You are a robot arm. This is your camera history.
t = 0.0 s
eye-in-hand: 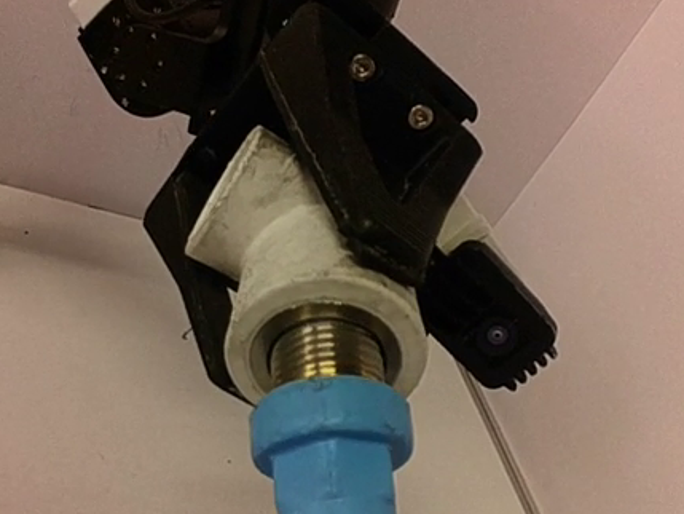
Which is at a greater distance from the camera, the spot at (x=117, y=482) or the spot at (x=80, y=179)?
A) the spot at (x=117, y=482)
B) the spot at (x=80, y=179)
B)
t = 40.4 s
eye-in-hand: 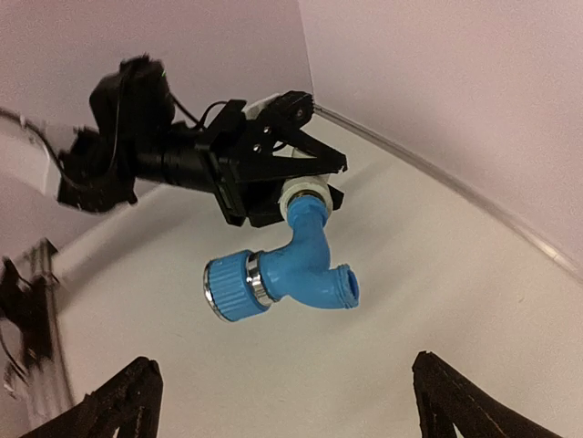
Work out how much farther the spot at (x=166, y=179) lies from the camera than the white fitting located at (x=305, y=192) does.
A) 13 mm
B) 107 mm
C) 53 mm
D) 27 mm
C)
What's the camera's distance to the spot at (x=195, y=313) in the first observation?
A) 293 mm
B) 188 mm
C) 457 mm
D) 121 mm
D)
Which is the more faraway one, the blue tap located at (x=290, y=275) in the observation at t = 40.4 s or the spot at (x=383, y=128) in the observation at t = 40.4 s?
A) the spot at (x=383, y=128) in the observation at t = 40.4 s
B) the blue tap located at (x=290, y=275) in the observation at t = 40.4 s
A)
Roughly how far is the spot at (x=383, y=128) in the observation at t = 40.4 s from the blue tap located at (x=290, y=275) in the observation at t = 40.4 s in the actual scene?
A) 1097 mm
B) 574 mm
B)
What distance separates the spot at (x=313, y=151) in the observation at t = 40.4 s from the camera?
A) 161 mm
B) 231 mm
B)
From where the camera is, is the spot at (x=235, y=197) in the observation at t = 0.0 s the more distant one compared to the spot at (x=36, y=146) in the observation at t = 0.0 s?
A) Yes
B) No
B)
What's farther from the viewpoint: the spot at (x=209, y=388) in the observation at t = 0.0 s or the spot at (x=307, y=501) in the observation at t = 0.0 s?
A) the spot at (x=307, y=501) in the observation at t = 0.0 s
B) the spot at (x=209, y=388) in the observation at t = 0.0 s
B)
